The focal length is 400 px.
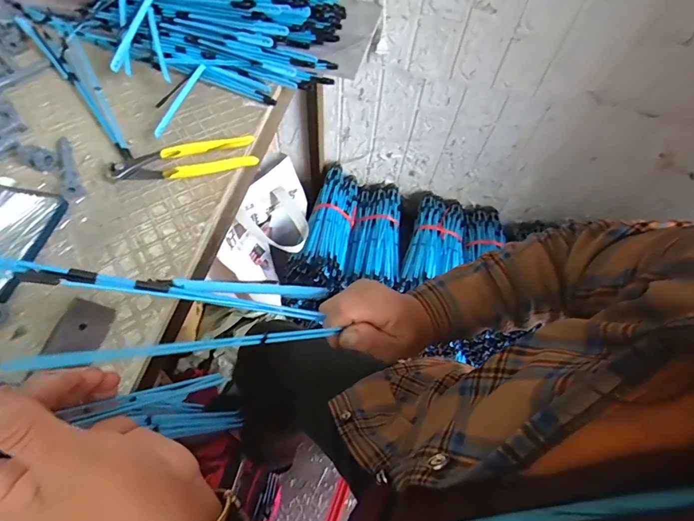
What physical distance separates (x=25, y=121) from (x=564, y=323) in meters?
0.637

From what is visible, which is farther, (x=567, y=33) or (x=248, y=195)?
(x=248, y=195)

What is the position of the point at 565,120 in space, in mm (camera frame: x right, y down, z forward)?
(404, -258, 739)

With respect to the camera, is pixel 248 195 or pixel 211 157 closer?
pixel 211 157

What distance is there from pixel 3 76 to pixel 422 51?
2.062 ft

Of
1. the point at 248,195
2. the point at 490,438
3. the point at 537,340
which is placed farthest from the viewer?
the point at 248,195

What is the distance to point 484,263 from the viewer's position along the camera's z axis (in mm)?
388

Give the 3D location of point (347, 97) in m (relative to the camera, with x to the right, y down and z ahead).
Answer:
(0.002, -0.338, 0.827)

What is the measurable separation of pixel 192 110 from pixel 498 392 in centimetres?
49.2

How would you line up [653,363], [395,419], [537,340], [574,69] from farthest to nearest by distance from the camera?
[574,69]
[395,419]
[537,340]
[653,363]

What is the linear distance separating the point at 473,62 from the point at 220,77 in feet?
1.440

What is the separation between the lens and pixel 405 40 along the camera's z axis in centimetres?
70.0

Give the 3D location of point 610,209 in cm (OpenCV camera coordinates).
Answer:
(57.9, -11.3, 87.6)

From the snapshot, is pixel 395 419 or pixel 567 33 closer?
pixel 395 419

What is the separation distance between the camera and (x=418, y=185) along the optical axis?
990mm

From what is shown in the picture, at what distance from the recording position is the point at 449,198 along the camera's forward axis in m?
1.001

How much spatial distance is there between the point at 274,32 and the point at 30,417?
51.2 cm

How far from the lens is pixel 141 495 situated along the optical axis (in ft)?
0.651

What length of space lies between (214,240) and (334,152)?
1.844 feet

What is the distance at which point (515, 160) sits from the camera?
0.839m

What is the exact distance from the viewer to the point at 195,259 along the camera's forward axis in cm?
41.9

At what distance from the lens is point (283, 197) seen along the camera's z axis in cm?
80.6

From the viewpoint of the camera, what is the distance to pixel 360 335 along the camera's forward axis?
30.8 centimetres
